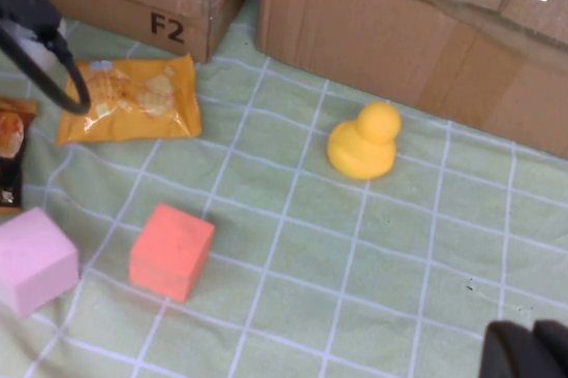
The z-distance from the camera to the orange pack seen at (x=143, y=98) is forty-one centimetres.
The camera sees the yellow duck at a depth of forty-one centimetres.
In reality, the yellow duck is four centimetres wide.
